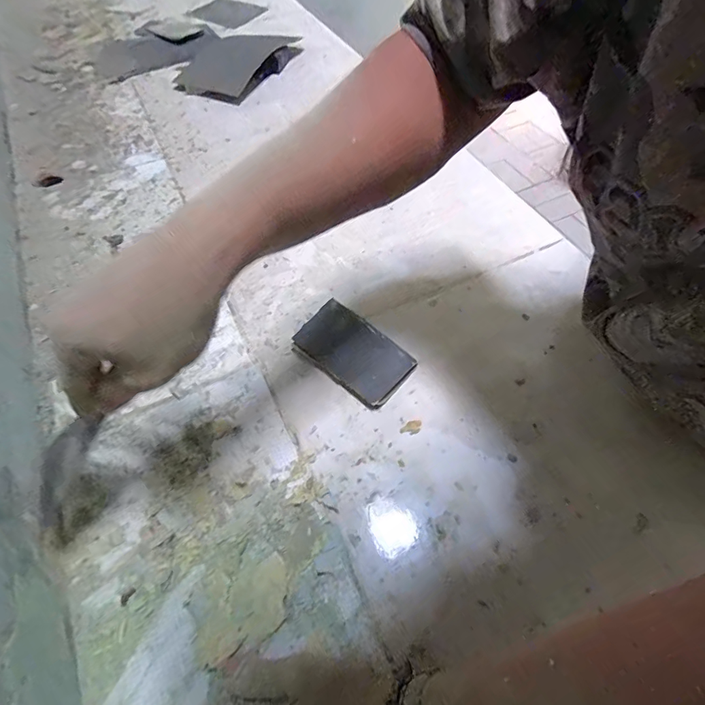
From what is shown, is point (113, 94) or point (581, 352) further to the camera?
point (113, 94)

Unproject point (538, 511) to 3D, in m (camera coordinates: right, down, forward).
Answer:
(0.153, 0.131, 0.355)

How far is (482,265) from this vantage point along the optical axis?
51.2 cm

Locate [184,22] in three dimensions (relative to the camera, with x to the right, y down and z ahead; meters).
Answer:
(-0.354, -0.694, 0.906)

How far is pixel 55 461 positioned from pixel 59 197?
1.339 feet

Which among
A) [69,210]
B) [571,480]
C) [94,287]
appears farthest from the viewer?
[69,210]

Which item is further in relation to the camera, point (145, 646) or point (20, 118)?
point (20, 118)

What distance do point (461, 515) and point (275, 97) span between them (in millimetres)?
723

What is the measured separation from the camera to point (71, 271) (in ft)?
1.658

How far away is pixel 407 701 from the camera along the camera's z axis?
0.234 meters

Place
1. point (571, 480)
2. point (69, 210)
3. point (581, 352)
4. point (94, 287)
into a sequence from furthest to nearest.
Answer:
point (69, 210) → point (581, 352) → point (571, 480) → point (94, 287)

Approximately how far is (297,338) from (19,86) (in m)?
0.752

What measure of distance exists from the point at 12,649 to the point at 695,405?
1.478 feet

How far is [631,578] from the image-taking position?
325mm

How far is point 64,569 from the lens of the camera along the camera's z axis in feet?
1.101

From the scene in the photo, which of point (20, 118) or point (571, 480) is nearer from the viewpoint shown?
point (571, 480)

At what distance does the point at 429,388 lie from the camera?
41.9cm

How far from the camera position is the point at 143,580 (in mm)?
330

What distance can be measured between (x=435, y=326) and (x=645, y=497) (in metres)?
0.234

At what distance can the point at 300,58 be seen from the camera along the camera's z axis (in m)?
0.806

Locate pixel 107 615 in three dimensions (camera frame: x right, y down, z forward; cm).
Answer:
(-18.0, 19.3, 31.7)

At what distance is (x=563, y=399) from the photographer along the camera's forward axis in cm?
41.2

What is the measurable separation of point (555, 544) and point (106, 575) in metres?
0.351
